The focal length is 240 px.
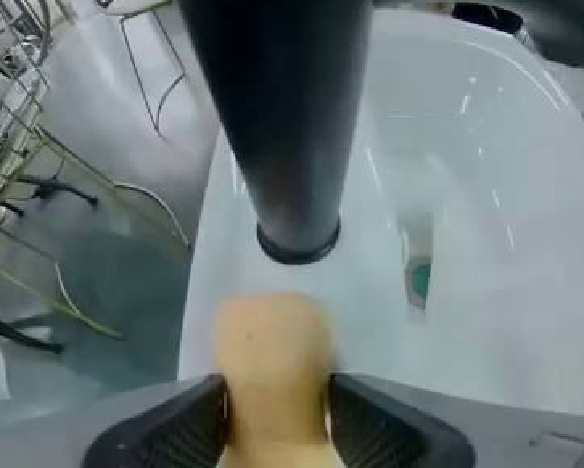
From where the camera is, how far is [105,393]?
1.552 feet

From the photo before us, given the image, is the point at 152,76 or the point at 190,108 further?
the point at 152,76

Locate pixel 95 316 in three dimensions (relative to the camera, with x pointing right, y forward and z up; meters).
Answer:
(-0.578, 0.561, -0.233)

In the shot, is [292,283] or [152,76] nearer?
[292,283]

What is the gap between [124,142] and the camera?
861 mm

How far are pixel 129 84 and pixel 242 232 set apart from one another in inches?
60.08

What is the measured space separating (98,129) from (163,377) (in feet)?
3.75

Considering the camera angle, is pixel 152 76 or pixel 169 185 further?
pixel 152 76

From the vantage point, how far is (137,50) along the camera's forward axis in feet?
4.20

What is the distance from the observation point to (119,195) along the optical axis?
740 mm

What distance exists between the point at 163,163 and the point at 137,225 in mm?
253

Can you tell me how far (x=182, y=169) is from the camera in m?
0.77

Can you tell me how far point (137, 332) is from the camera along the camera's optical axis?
546 mm

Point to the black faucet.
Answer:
(288, 94)

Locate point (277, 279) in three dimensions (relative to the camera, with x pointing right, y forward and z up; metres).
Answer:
(-0.008, 0.129, -0.024)

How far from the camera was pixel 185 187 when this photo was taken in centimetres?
73.6

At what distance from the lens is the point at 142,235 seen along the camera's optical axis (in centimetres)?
66.8

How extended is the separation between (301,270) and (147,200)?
30.45 inches
